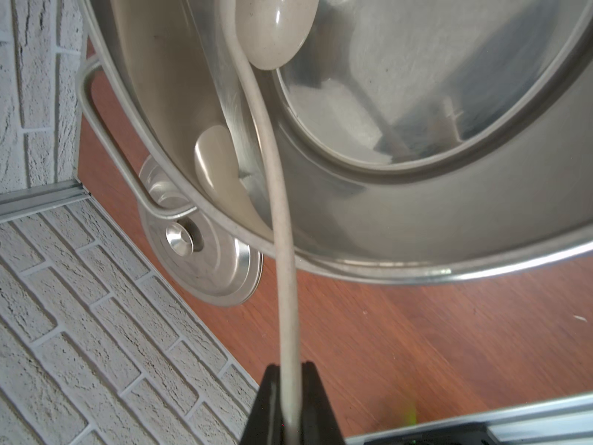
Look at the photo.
Which one is closer up, the spoon located at column 285, row 269 or the spot at pixel column 496, row 398?

the spoon located at column 285, row 269

For this image, is the spot at pixel column 195, row 241 less than 30 inches away from the camera? Return a boolean.

true

Tell me the distance between the spoon located at column 285, row 269 and the spot at pixel column 81, row 415.

about 20.4 inches

Tell me if the spot at pixel column 81, row 415 is beyond 10 inches from the camera. Return a boolean.

true

Estimate the camera's range to the spot at pixel column 9, row 328.

about 14.9 inches

Guess how far the spot at pixel column 413, row 49 is from the lens.

about 8.0 inches

